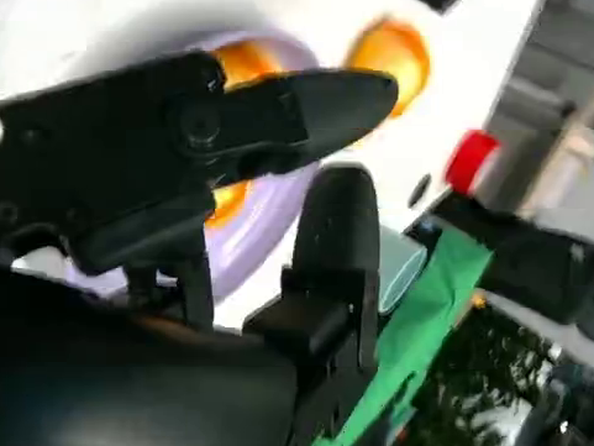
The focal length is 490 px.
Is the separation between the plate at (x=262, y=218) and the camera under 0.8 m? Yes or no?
yes
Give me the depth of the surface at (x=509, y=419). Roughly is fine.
4.0 m
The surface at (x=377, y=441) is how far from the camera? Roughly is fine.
1.2 m
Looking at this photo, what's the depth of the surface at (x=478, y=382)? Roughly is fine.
3.9 m
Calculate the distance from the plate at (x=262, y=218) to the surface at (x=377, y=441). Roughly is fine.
1.1 m
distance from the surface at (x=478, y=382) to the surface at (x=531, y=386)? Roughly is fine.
0.5 m
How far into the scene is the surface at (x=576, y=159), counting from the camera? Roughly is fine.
1.8 m
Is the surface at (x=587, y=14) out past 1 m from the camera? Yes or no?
yes
